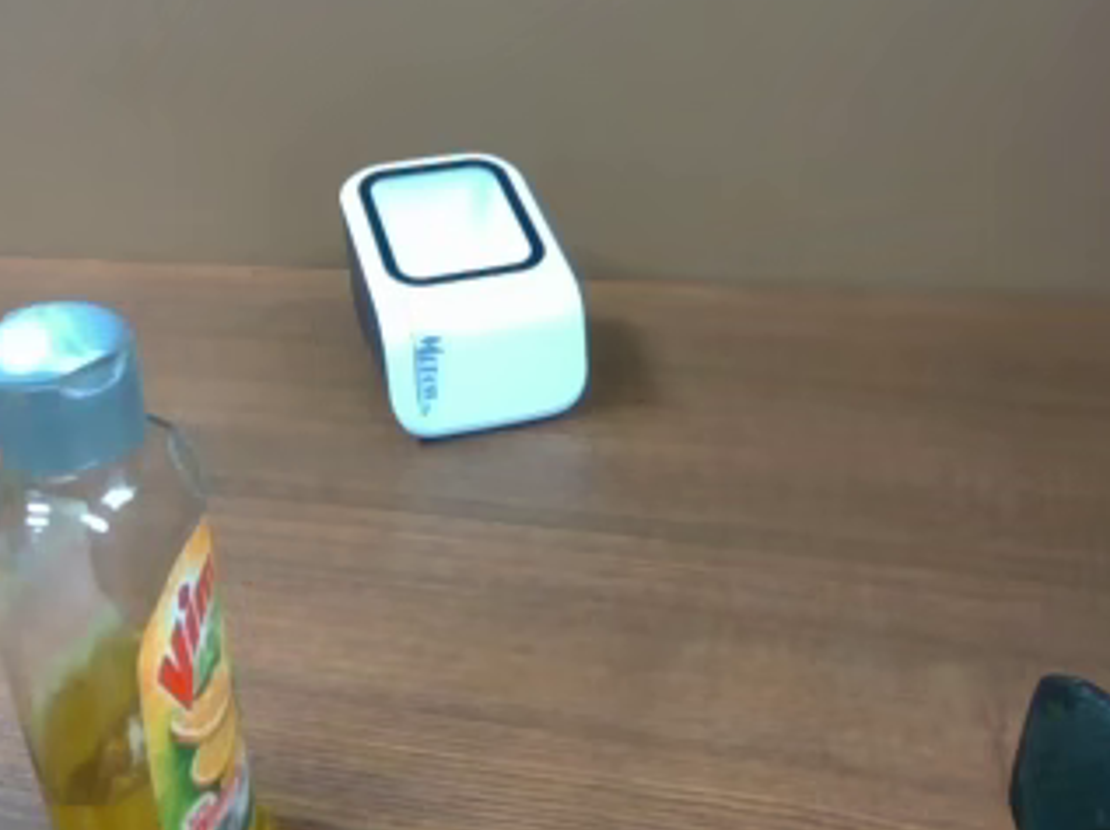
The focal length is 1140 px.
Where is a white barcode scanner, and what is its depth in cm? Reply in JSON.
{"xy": [467, 292], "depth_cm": 48.3}
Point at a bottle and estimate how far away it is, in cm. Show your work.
Position in the image: (96, 544)
Edges: (3, 650), (219, 607)
Size in pixels = sqrt((219 - 3)**2 + (650 - 607)**2) = 220 px
Real size ~ 4.4 cm
Distance from the camera = focal length * real size / size in pixels = 1140 * 4.4 / 220 = 22.8 cm
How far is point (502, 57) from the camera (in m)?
0.591
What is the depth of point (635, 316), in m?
0.590
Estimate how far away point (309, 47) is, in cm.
61.0
